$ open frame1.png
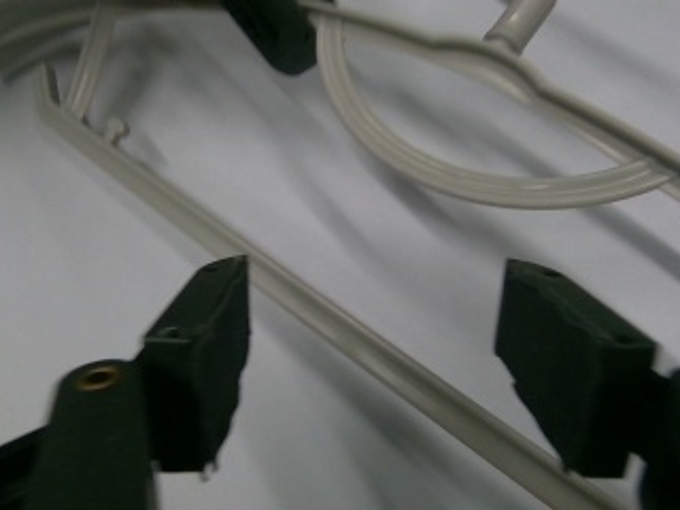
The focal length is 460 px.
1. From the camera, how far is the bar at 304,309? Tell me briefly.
16.0 cm, roughly.
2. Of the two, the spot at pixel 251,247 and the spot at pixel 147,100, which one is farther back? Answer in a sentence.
My answer is the spot at pixel 147,100.
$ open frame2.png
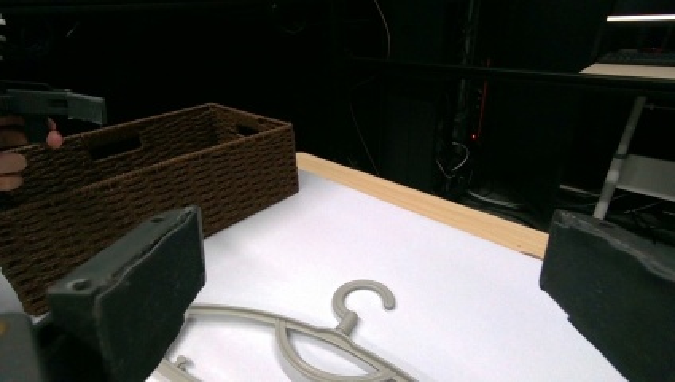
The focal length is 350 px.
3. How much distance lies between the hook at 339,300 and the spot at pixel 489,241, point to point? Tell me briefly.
24.3 cm or so.
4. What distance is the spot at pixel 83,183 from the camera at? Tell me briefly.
Approximately 58.1 cm.
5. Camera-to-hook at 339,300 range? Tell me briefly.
37.4 cm.
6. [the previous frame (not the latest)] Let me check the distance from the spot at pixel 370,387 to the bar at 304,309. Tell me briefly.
About 3.5 cm.
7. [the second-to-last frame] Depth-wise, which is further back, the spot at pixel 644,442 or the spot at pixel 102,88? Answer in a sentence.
That would be the spot at pixel 102,88.
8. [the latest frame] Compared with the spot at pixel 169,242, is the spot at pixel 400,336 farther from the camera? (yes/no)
Yes.
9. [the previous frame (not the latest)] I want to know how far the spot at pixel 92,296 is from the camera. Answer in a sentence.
I'd estimate 17.1 cm.
